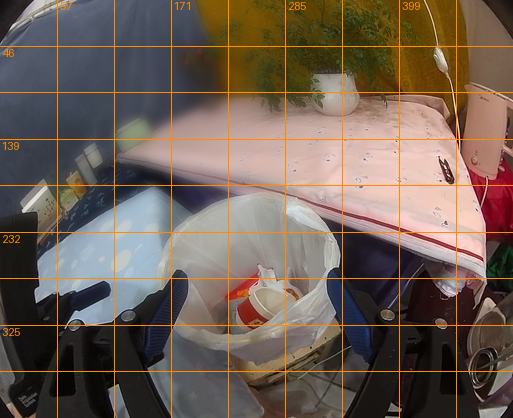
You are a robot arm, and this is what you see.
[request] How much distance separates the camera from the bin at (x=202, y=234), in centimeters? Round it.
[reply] About 36 cm.
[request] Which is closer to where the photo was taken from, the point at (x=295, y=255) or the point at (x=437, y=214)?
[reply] The point at (x=437, y=214), I think.
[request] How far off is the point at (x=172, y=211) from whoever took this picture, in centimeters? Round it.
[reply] Maybe 50 cm.
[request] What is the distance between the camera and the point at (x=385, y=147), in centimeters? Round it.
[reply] The point at (x=385, y=147) sits about 37 cm away.
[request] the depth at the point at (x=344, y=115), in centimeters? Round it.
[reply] 56 cm or so.
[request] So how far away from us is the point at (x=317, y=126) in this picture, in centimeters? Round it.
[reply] That's 52 cm.
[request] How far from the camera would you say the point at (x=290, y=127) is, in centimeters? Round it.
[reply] The point at (x=290, y=127) sits about 55 cm away.
